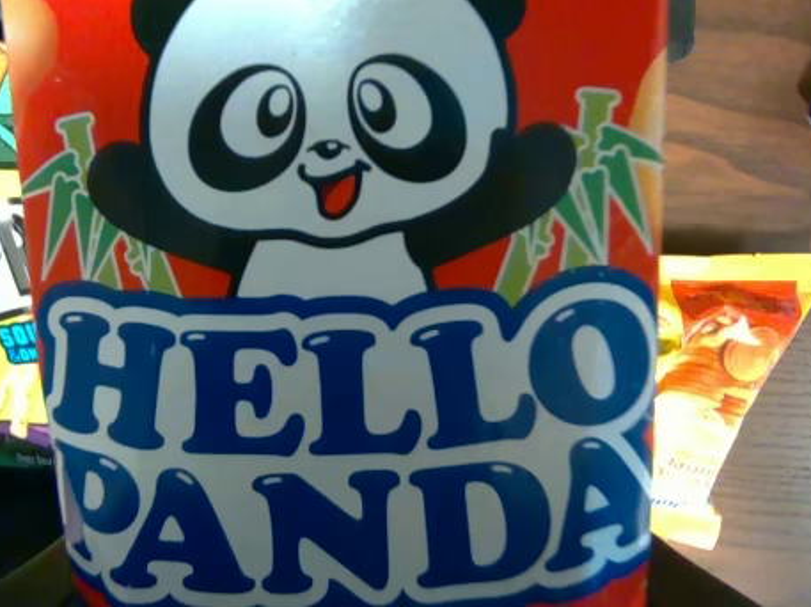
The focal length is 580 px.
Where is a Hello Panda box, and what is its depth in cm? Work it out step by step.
Location: (341, 162)
Edges: (34, 287), (652, 287)
Size in pixels = 652 − 34 = 618 px
Real size ≈ 6.3 cm
Distance from the camera = focal length × real size ÷ size in pixels = 580 × 6.3 ÷ 618 = 5.9 cm
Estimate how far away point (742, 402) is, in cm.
20.5
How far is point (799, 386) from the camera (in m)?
0.239
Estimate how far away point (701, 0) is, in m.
0.185
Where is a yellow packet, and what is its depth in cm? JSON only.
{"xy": [735, 299], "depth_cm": 20.3}
